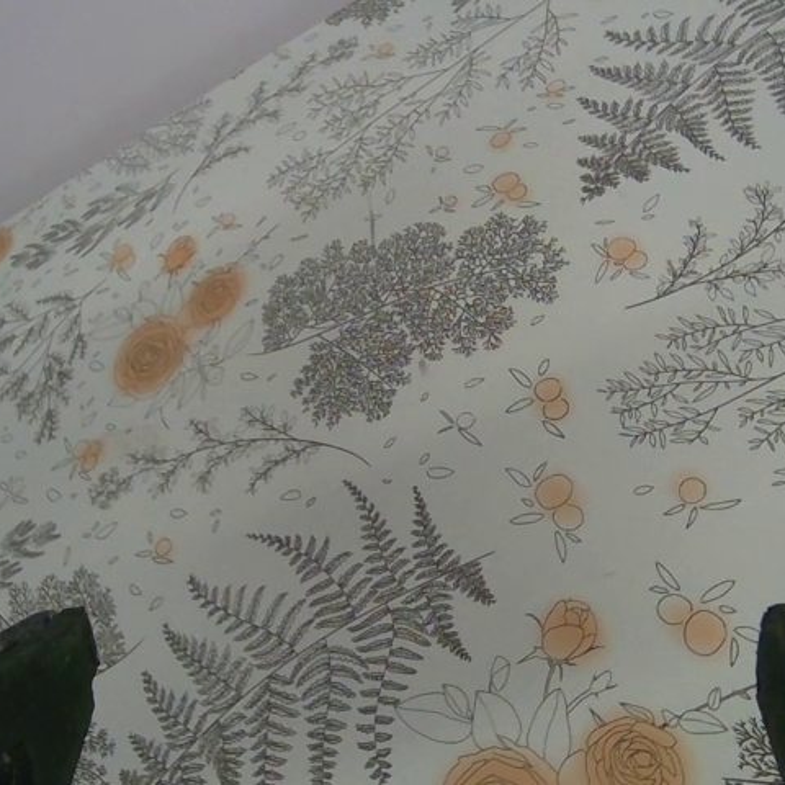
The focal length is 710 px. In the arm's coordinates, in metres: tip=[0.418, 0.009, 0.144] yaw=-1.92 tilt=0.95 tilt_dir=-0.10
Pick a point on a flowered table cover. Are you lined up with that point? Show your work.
Flowered table cover: at (537, 347)
Spot straight below the gripper: (577, 700)
Gap right in the picture ≈ -0.001 m
Gap up in the picture ≈ 0.119 m
Picture right, in the arm's axes = (cos(yaw), sin(yaw)) = (cos(-1.92), sin(-1.92)) = (-0.342, -0.940)
Picture up, in the arm's axes = (-sin(yaw), cos(yaw)) = (0.940, -0.342)
Move = gap right × picture right + gap up × picture up = -0.001 × (-0.342, -0.940) + 0.119 × (0.940, -0.342) = (0.112, -0.040) m
Target = tip + move = (0.418, 0.009) + (0.112, -0.040) = (0.530, -0.031) m
Length of the move = √(0.112² + (-0.040)²) = 0.119 m
Lined up (within 0.02 m)? 0.119 ≥ 0.02, so no
